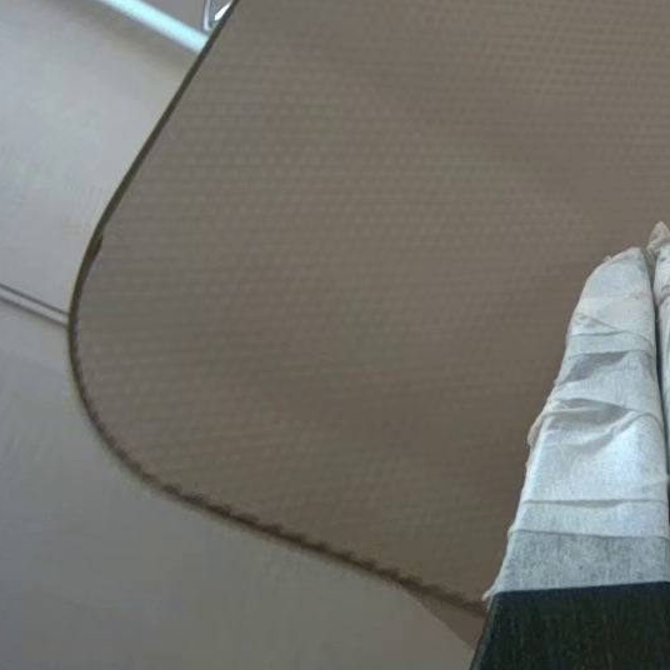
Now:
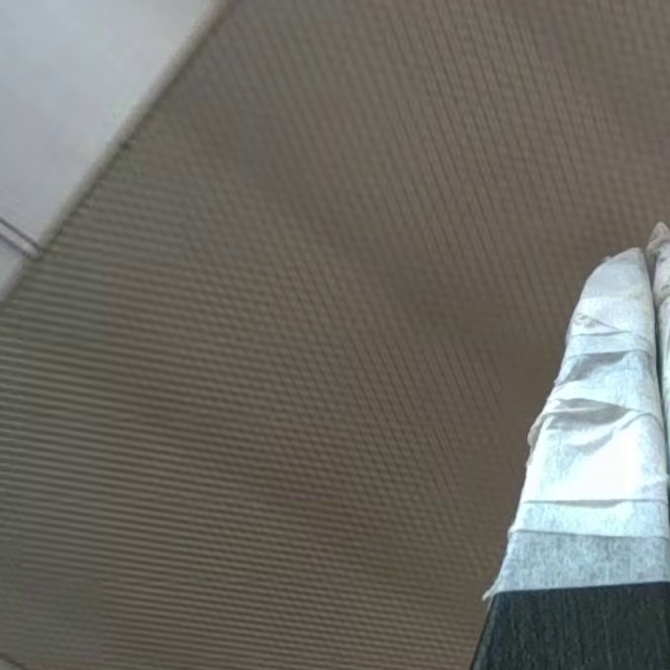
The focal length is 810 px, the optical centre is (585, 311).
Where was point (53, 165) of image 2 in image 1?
[69, 247]
